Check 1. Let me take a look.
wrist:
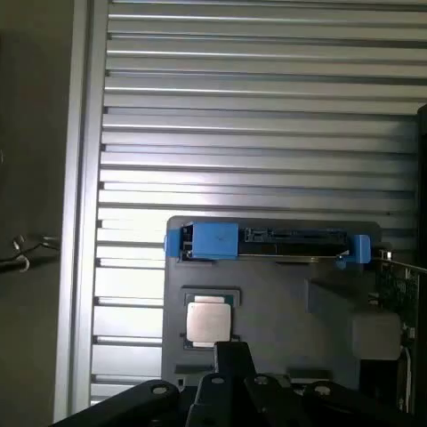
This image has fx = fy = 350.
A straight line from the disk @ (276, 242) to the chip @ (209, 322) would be 16 cm long.
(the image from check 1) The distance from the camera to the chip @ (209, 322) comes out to 33 cm.
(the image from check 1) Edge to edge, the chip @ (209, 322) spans 4 cm.
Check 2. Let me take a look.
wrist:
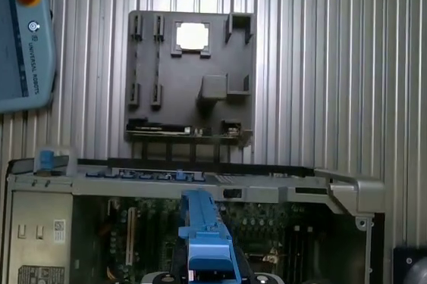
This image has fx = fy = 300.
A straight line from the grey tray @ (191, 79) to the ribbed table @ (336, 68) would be 25 cm long.
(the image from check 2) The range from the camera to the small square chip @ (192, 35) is 47 cm.
